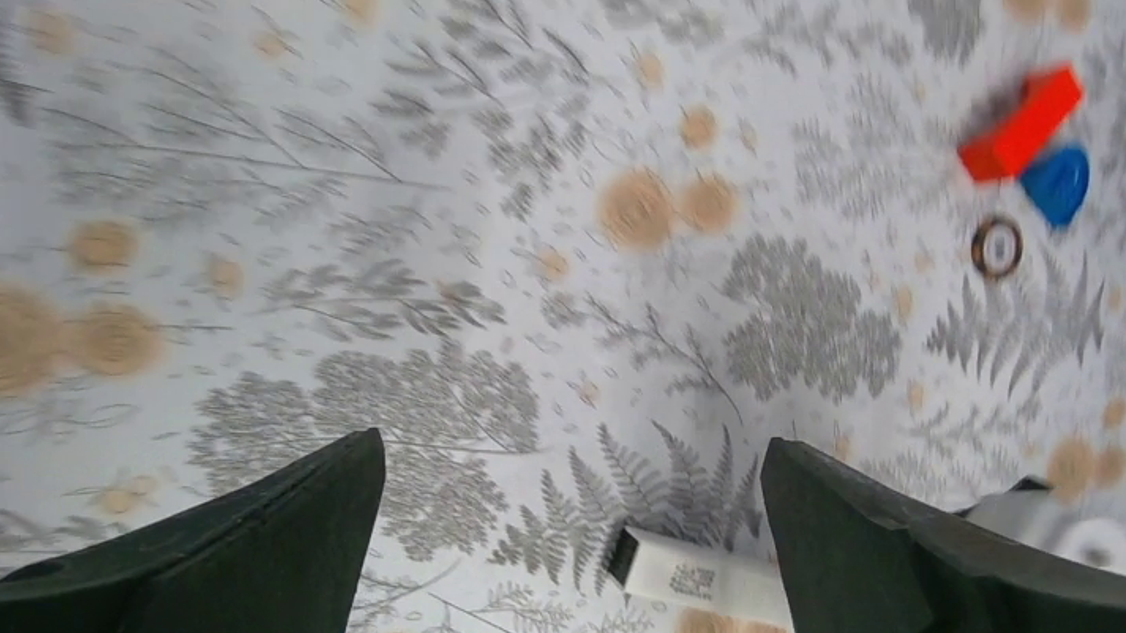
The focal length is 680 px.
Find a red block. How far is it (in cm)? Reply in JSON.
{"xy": [1000, 153], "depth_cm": 38.3}
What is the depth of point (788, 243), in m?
0.372
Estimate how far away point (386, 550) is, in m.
0.323
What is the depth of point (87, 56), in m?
0.262
